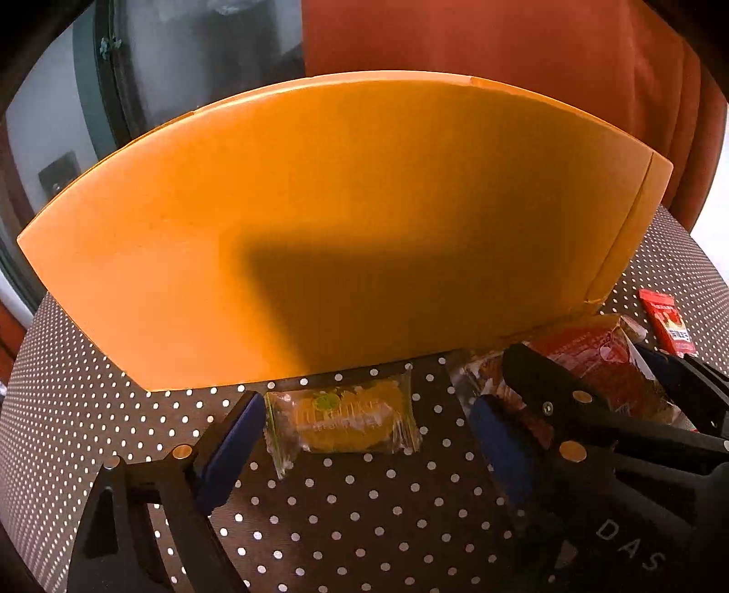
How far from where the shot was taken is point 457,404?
118mm

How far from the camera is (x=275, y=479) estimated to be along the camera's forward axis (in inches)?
3.93

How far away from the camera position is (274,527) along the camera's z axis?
0.086m

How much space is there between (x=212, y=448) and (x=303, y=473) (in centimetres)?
4.3

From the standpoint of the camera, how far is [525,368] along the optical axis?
0.280 ft

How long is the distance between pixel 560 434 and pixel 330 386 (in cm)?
9.6

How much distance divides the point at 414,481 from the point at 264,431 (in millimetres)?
69

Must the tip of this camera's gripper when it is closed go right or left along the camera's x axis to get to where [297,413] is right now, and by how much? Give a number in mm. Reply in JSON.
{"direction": "left", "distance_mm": 30}

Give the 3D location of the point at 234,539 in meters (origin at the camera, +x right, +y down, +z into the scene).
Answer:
(-0.057, 0.095, 0.080)

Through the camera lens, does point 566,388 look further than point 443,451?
No

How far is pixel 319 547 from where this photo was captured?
0.265 feet

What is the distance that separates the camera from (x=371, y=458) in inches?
4.15

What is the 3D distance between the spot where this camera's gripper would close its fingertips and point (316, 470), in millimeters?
46

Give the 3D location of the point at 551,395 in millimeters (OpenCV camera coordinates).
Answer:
(59, 26, 73)

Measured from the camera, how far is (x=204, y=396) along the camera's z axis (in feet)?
0.404

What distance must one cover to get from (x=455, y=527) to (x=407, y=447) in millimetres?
42

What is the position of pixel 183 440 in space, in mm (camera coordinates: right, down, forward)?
(-93, 63, 109)

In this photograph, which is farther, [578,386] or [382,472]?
[382,472]

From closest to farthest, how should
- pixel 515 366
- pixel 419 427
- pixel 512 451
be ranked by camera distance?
pixel 512 451
pixel 515 366
pixel 419 427

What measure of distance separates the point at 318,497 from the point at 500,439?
0.073 m

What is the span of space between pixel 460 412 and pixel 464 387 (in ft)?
0.040

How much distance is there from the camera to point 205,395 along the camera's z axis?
0.123 meters

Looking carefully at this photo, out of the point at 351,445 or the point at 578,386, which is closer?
the point at 578,386

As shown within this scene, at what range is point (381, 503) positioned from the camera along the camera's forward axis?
0.093m

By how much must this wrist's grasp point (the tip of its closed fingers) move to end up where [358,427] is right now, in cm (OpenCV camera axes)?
(-0.4, 1.2, -2.0)

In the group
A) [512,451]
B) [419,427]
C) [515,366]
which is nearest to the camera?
[512,451]
